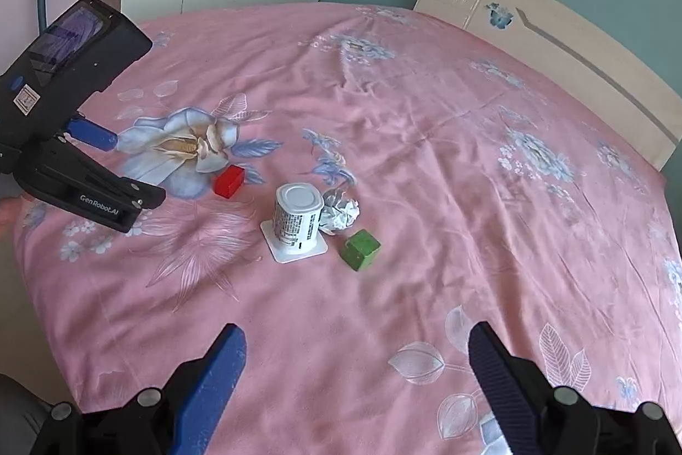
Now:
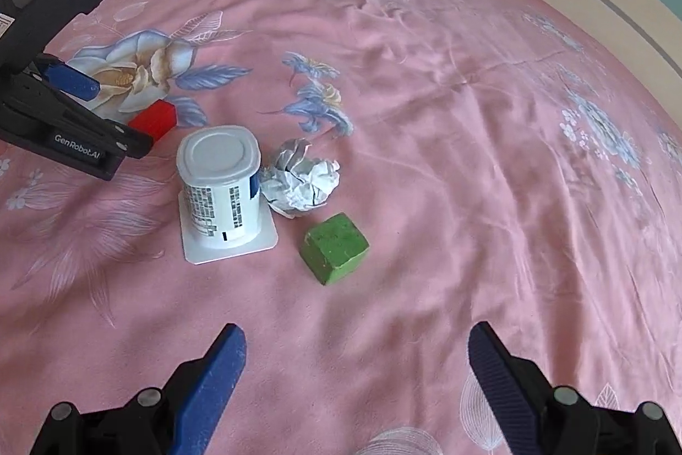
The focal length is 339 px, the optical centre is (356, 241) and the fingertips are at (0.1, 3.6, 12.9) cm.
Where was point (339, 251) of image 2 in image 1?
[366, 248]
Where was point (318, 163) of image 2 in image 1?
[348, 202]
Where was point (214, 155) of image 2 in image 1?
[299, 198]
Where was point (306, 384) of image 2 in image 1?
[358, 322]
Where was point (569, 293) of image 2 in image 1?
[508, 269]
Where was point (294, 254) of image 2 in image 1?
[337, 255]
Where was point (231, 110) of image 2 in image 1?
[278, 172]
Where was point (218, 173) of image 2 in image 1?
[304, 207]
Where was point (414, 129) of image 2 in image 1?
[393, 177]
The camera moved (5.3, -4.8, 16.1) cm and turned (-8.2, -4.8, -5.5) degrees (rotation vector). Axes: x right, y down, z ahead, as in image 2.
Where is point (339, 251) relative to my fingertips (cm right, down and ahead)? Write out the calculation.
Match in image 1: (366, 248)
Lens distortion: small
With the camera's turn undone = (366, 248) rotated by (8.2, 4.8, 5.5) degrees = (396, 202)
Parallax in x = 396 - 339 = 57 px
Pixels from centre = 396 - 356 = 40 px
Depth = (focal length * move right - pixels from centre * move ahead) / parallax = (339 * 5.3 - 40 * 16.1) / 57 = (1796.7 - 644) / 57 = 1152.7 / 57 = 20.2 cm
Right of the camera = (x - centre x) * depth / focal length = (339 - 356) * 20.2 / 339 = -1.0 cm
Down from the camera = (y - centre y) * depth / focal length = (251 - 241) * 20.2 / 339 = 0.6 cm
From the fingertips = (right, down, depth) - fingertips = (-1.0, 0.6, 20.2) - (0.1, 3.6, 12.9) = (-1.1, -3.0, 7.3) cm
Would closing now pinch that exact spot? no
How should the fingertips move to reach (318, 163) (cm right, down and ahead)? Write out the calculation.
Match in image 1: (348, 202)
Lens distortion: small
With the camera's turn undone = (348, 202) rotated by (8.2, 4.8, 5.5) degrees = (383, 152)
Parallax in x = 383 - 318 = 65 px
Pixels from centre = 383 - 356 = 27 px
Depth = (focal length * move right - pixels from centre * move ahead) / parallax = (339 * 5.3 - 27 * 16.1) / 65 = (1796.7 - 434.7) / 65 = 1362 / 65 = 21.0 cm
Right of the camera = (x - centre x) * depth / focal length = (318 - 356) * 21.0 / 339 = -2.4 cm
Down from the camera = (y - centre y) * depth / focal length = (163 - 241) * 21.0 / 339 = -4.8 cm
From the fingertips = (right, down, depth) - fingertips = (-2.4, -4.8, 21.0) - (0.1, 3.6, 12.9) = (-2.5, -8.4, 8.1) cm
Would closing now pinch that exact spot? no
